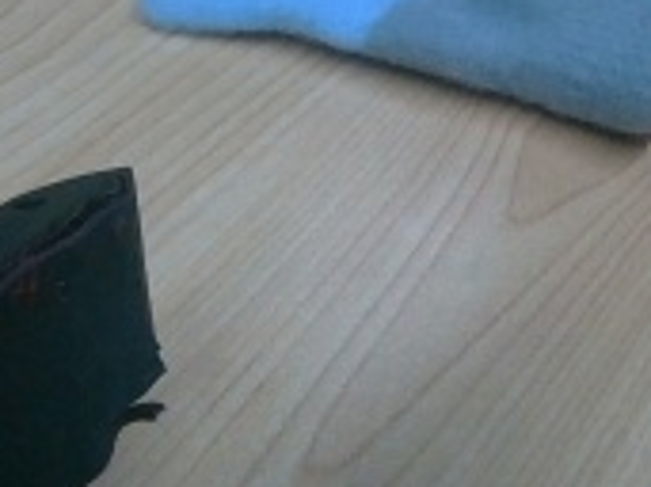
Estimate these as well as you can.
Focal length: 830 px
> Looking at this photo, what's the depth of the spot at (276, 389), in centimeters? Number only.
14
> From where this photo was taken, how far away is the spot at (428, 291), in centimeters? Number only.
15
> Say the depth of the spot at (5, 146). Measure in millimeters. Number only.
176
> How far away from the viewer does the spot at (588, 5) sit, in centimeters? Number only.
17
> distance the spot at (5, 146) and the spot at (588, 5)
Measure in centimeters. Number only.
12
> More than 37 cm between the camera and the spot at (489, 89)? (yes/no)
No
